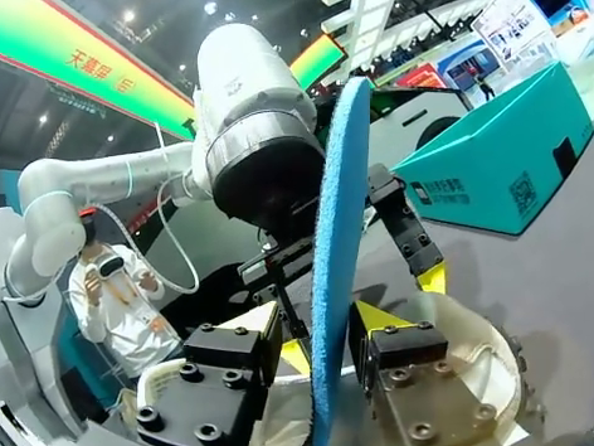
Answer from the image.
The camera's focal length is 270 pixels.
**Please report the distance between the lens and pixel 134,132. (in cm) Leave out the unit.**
549.9

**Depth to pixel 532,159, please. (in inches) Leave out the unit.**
9.2

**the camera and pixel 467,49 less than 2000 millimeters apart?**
no

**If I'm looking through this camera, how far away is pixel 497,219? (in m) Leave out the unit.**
0.279

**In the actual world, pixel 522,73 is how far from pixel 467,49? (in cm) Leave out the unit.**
206.8

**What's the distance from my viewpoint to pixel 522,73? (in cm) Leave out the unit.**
366.9

